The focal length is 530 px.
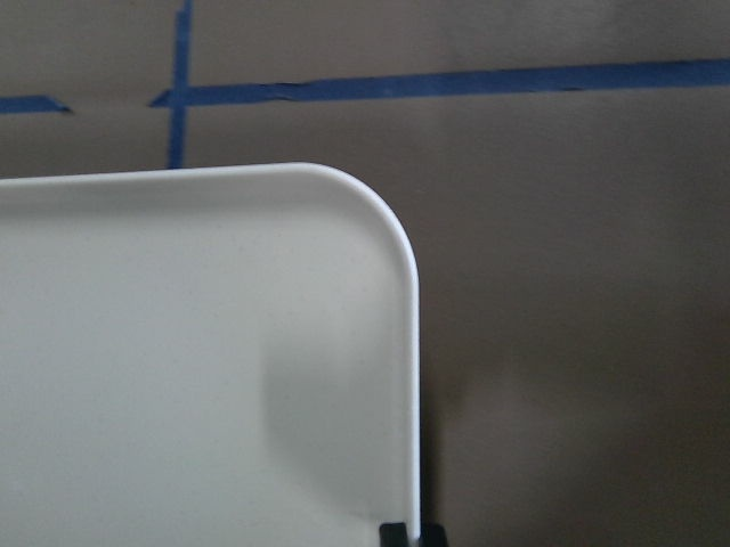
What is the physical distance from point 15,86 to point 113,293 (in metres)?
0.206

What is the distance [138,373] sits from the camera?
19.4 centimetres

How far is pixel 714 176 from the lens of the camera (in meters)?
0.199

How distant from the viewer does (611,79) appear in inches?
8.30

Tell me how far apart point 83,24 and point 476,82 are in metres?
0.228

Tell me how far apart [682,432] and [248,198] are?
183 millimetres

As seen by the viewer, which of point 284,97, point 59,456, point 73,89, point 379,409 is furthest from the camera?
point 73,89

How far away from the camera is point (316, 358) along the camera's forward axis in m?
0.179

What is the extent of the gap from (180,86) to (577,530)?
279 mm

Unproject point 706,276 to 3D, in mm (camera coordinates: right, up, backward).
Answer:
(128, -2, -199)

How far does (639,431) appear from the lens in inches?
8.05

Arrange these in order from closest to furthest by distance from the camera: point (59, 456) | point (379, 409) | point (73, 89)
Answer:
point (379, 409) < point (59, 456) < point (73, 89)

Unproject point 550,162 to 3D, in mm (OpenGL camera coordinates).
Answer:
(76, 45, -217)

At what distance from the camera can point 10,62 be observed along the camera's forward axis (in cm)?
31.6

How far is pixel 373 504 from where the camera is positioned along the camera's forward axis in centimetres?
17.4

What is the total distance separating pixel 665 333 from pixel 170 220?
191 mm

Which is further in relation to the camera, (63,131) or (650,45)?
(63,131)

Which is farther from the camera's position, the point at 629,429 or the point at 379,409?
the point at 629,429

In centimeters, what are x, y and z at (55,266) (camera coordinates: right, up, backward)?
(-11.8, 0.2, -20.0)

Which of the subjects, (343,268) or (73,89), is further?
(73,89)

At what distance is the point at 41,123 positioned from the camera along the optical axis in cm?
30.7

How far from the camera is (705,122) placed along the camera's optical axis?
7.87 inches

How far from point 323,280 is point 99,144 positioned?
7.49 inches
